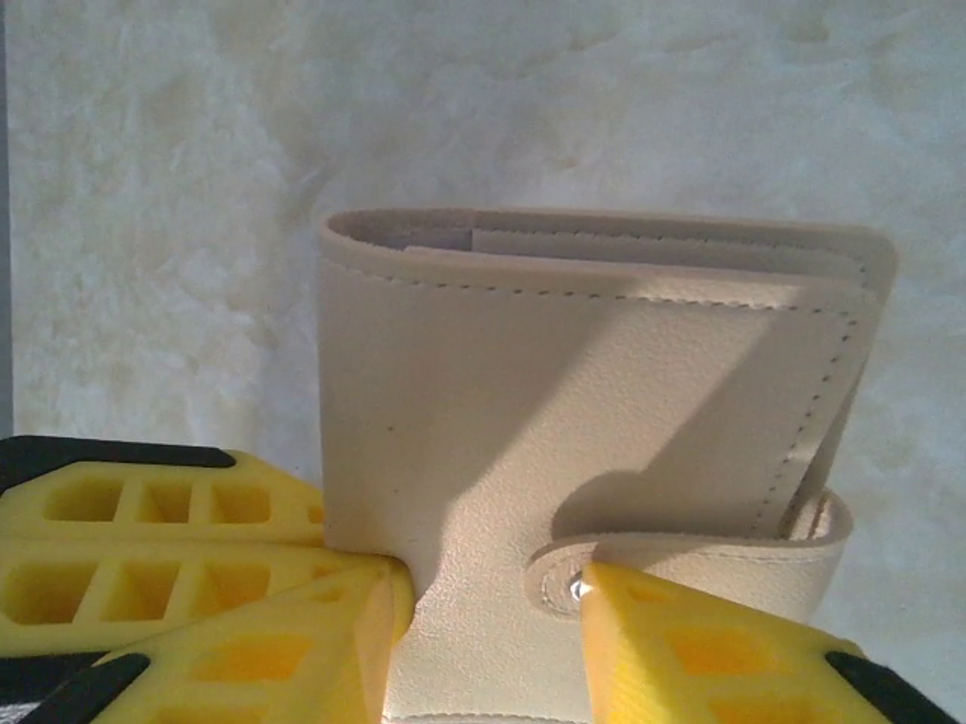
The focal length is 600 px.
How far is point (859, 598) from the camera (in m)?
0.179
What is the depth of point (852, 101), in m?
0.178
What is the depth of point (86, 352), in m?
0.415
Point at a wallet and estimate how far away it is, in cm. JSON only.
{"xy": [562, 391], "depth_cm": 8.0}
